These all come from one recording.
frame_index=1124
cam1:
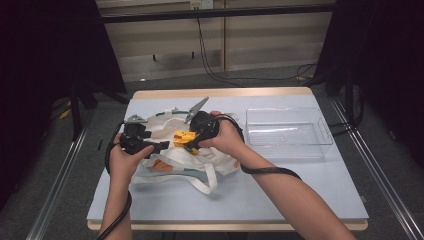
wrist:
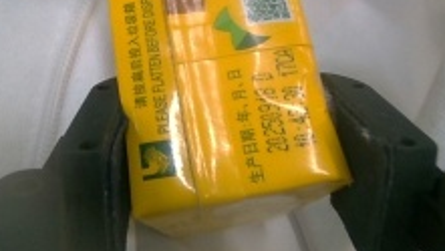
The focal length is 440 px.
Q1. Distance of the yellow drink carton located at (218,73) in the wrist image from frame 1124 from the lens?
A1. Approximately 7.7 cm.

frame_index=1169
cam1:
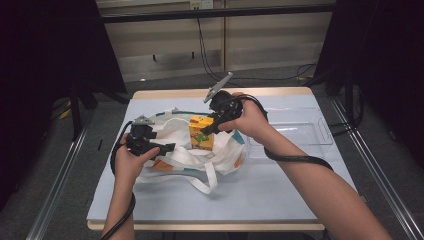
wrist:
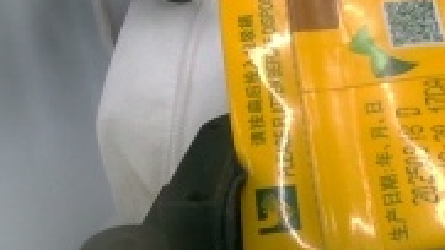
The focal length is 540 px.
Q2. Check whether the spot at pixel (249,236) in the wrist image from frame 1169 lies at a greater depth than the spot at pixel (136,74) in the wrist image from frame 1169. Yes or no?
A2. No.

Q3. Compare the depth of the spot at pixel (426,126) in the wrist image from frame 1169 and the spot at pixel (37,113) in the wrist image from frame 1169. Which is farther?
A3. The spot at pixel (37,113) in the wrist image from frame 1169.

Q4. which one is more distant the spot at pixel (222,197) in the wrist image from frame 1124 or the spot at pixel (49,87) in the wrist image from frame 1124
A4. The spot at pixel (49,87) in the wrist image from frame 1124.

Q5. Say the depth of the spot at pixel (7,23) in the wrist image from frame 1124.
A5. Approximately 11.9 cm.

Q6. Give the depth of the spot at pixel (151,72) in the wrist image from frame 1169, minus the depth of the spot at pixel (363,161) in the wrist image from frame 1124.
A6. 13.6 cm.

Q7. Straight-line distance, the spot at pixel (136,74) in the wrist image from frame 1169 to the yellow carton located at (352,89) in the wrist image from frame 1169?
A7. Approximately 14.2 cm.

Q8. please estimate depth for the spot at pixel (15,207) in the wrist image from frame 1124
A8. Approximately 6.0 cm.

